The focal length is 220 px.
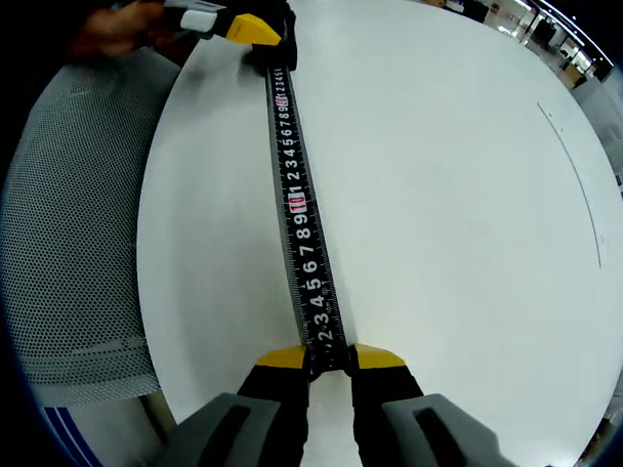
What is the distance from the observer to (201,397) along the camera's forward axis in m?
0.12

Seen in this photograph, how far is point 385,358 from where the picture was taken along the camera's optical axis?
0.08 metres

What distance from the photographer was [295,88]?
178mm

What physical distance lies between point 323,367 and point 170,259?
5.48 inches

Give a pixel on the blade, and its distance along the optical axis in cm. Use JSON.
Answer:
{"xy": [298, 218], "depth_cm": 12.8}

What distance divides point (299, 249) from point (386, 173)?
8.5 centimetres

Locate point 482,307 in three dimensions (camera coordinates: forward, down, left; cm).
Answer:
(11.9, 5.4, -12.7)

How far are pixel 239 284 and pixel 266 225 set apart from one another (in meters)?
0.04

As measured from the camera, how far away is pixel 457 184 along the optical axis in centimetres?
14.2

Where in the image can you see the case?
(267, 55)

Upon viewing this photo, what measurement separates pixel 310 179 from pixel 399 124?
97mm

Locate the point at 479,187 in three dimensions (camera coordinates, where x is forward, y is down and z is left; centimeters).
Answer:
(14.0, -4.1, -13.9)

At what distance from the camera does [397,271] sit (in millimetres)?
132

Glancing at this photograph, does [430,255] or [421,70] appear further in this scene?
[421,70]

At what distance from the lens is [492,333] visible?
112 mm

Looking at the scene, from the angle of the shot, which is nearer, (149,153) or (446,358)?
(446,358)

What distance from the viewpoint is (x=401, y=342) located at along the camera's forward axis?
0.12 metres

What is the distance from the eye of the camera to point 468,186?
5.55 inches

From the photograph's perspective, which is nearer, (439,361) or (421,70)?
(439,361)
